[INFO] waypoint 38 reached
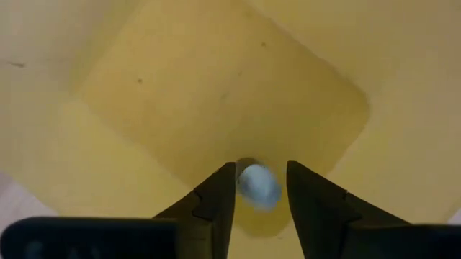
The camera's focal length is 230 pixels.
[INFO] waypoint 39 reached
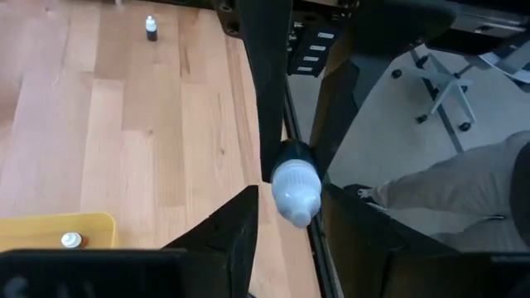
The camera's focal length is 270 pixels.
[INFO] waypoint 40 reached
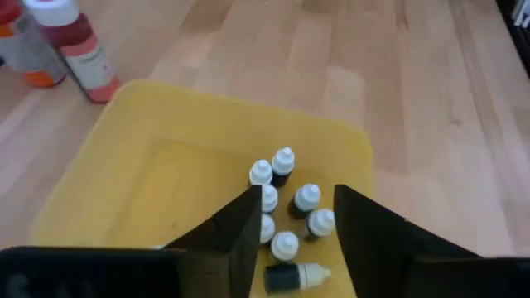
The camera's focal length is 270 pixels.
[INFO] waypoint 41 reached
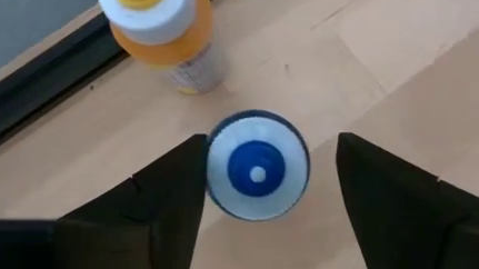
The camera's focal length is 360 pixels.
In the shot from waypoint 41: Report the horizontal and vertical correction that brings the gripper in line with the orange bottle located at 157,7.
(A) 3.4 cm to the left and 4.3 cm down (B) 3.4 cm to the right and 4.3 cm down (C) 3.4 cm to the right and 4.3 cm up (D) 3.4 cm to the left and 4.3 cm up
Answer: (D)
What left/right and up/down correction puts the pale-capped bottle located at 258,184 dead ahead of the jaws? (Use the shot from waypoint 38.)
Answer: 0.3 cm to the right and 1.0 cm down
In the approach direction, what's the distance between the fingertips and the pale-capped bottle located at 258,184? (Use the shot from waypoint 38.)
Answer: 0.5 cm
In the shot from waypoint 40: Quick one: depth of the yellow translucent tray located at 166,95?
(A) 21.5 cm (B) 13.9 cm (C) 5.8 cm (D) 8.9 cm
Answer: (A)
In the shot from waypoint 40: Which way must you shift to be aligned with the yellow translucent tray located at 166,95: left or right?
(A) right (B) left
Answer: (B)
